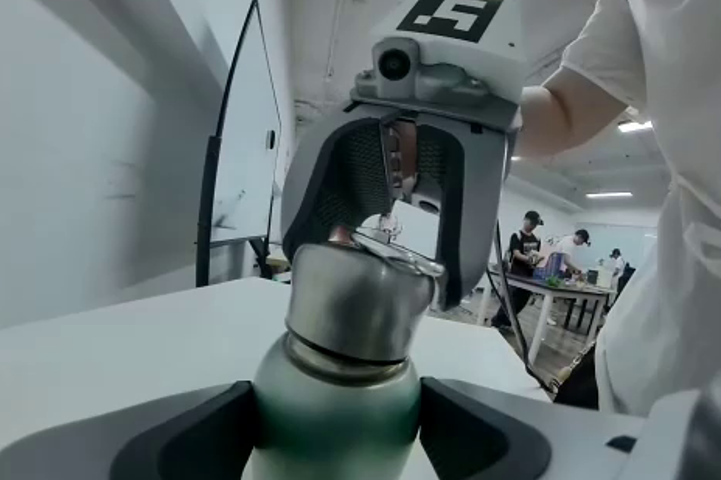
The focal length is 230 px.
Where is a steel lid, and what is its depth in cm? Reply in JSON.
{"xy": [358, 300], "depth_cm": 7.9}
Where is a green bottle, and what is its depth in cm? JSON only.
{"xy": [331, 449], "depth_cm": 7.7}
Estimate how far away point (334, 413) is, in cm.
7.8
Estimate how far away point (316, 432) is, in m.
0.078
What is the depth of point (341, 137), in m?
0.126
